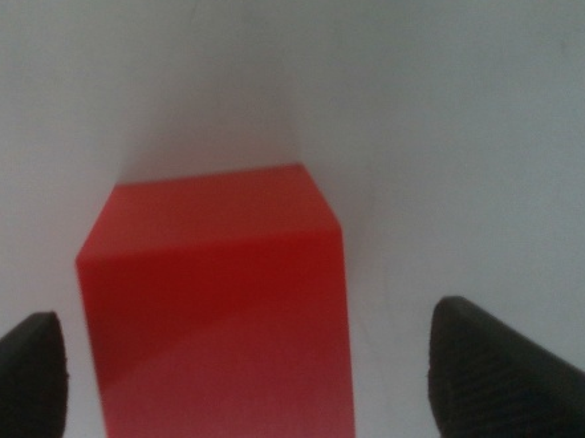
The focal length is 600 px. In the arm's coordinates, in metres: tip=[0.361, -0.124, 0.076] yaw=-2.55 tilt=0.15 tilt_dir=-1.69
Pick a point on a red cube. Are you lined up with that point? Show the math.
Red cube: pixel (212, 297)
Spot straight below the gripper: (252, 355)
Gap right in the image ≈ -0.008 m
Gap up in the image ≈ 0.015 m
Image right, in the arm's axes = (cos(yaw), sin(yaw)) = (cos(-2.55), sin(-2.55)) = (-0.830, -0.558)
Image up, in the arm's axes = (-sin(yaw), cos(yaw)) = (0.558, -0.830)
Move = gap right * image right + gap up * image up = -0.008 * (-0.830, -0.558) + 0.015 * (0.558, -0.830) = (0.015, -0.008) m
Goal = tip + move = (0.361, -0.124) + (0.015, -0.008) = (0.376, -0.132) m
Distance to move = sqrt(0.015^2 + (-0.008)^2) = 0.017 m
Lined up (within 0.02 m)? 0.017 < 0.02, so yes
